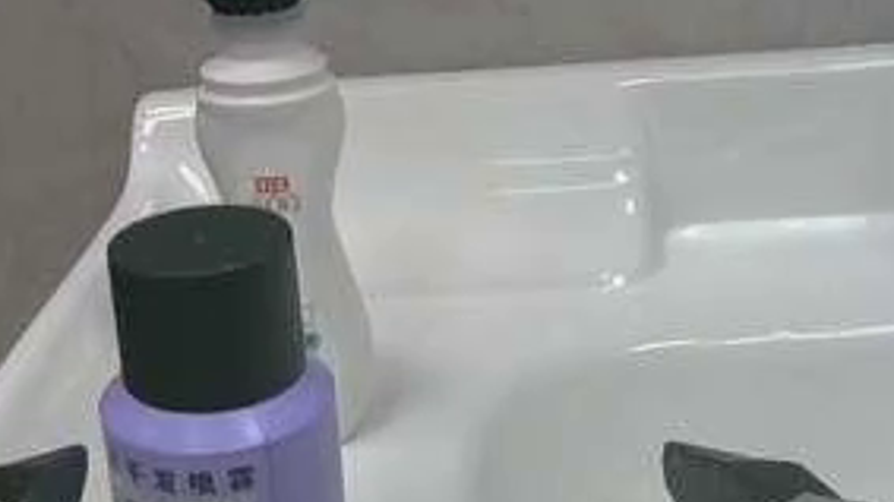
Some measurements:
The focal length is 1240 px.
### Tell me if the black cap near (206, 307) would slide into a 2 cm opening without touching the sides.
no

### Estimate the camera's range to the black cap near (206, 307). Give it in centimetres. Answer in a sentence.
The camera is 20.8 cm from the black cap near (206, 307).

